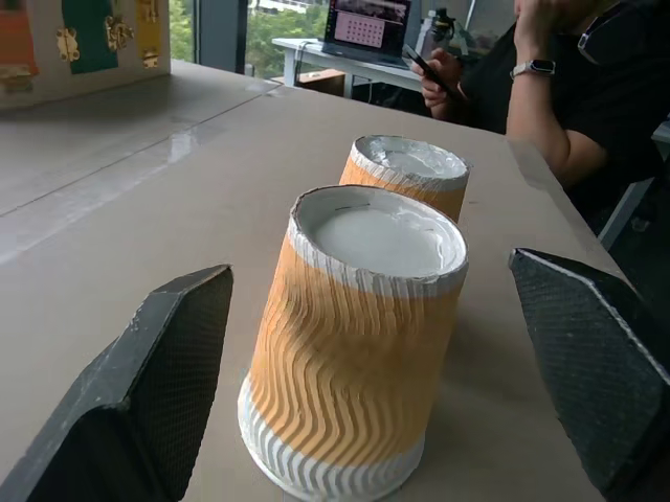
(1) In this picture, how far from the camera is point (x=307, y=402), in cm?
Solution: 11.2 centimetres
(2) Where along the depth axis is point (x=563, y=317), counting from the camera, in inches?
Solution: 3.2 inches
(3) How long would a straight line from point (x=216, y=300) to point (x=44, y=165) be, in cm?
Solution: 27.1 centimetres
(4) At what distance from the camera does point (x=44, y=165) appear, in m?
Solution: 0.289 metres
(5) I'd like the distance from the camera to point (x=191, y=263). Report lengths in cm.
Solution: 22.1 centimetres
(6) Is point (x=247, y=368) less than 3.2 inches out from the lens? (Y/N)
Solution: N
